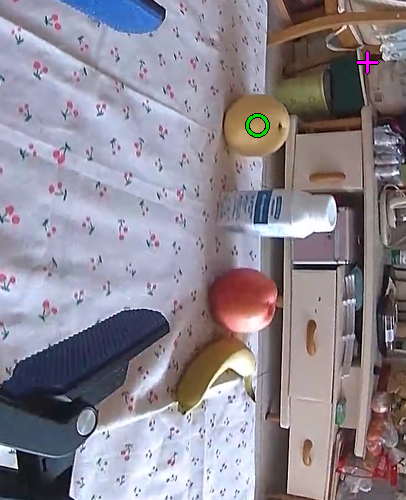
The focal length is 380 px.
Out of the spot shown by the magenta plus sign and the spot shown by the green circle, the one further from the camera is the spot shown by the magenta plus sign.
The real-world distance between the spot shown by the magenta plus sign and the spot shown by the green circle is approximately 137.3 cm.
